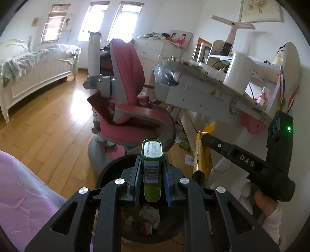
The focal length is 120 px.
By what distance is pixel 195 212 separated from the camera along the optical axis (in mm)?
53

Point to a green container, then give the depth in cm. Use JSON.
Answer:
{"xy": [152, 174], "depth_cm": 10.8}

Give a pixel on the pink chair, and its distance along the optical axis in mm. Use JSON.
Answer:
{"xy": [133, 108], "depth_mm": 417}

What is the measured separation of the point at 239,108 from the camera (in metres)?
0.29

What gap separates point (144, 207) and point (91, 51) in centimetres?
80.9

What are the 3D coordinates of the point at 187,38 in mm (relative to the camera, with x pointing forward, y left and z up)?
(1821, -724, 1861)

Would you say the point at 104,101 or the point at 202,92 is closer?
the point at 202,92

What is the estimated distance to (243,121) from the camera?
0.36 m

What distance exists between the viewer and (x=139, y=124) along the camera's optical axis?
56.1 centimetres

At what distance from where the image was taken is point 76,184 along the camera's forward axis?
601 millimetres

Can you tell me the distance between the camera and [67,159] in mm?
714

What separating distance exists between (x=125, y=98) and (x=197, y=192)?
1.382 feet

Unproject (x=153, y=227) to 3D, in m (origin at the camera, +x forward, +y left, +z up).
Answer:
(0.365, -0.006, -0.396)

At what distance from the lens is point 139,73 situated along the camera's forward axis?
63.3 cm

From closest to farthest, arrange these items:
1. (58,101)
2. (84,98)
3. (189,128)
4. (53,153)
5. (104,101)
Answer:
(104,101)
(53,153)
(189,128)
(58,101)
(84,98)

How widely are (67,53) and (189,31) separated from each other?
8.109 feet

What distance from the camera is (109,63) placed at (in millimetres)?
2157

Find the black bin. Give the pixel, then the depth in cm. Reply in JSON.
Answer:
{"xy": [108, 171], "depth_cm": 30.9}

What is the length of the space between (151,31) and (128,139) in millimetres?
2948

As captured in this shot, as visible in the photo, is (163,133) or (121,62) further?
(163,133)
